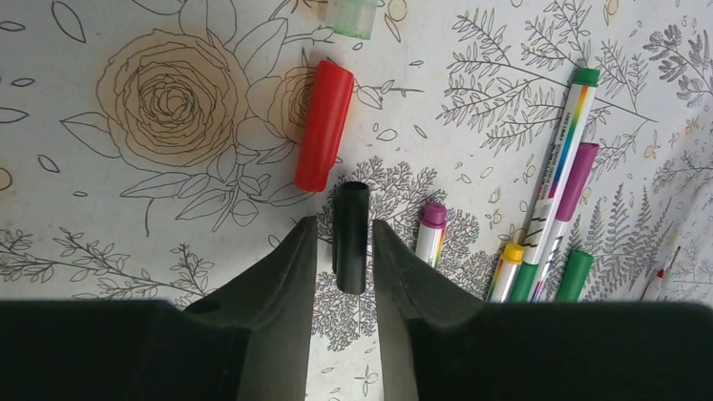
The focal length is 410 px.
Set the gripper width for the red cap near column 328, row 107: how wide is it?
about 1.1 centimeters
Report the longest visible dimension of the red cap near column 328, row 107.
about 4.0 centimeters
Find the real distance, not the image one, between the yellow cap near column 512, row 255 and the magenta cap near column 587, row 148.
about 6.5 centimeters
